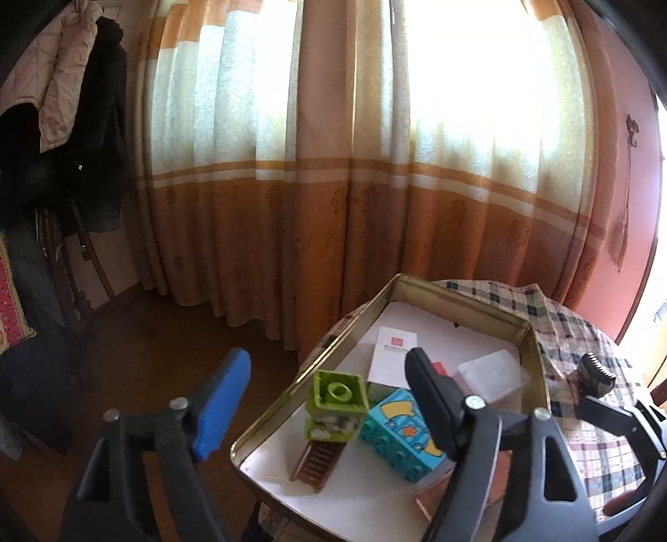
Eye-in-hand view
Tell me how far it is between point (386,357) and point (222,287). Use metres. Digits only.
0.935
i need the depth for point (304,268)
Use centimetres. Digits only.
71.7
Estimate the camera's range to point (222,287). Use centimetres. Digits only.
100.7
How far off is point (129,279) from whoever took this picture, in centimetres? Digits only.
127.4
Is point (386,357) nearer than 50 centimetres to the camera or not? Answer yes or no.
yes
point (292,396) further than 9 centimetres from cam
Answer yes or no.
yes
